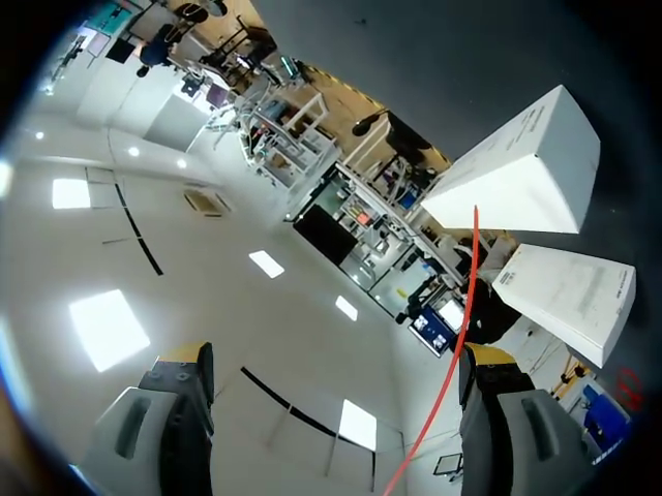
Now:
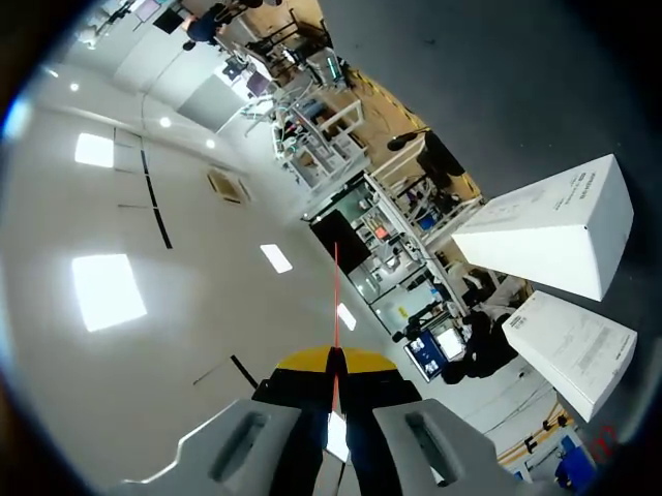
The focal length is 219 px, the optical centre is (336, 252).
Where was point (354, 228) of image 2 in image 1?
[336, 220]
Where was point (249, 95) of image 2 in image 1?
[211, 108]
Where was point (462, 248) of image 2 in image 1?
[432, 212]
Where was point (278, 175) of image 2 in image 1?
[254, 181]
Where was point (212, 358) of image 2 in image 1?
[222, 374]
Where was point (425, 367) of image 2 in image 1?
[433, 343]
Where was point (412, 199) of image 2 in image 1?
[389, 181]
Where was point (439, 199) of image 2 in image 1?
[415, 176]
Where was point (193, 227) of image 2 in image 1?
[180, 249]
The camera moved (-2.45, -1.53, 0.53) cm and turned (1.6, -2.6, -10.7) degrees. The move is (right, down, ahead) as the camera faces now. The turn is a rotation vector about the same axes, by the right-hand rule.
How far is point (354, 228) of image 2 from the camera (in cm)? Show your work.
Same point in image 1: (336, 220)
Lens distortion: small
Corrected for the turn = (336, 220) rotated by (-1.6, 2.6, 10.7) degrees = (351, 228)
Parallax in x = 351 - 354 = -3 px, too small to triangulate
Depth: about 224.9 cm
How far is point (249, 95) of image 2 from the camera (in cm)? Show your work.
Same point in image 1: (211, 108)
Lens distortion: too large to triangulate
Depth: about 450.8 cm
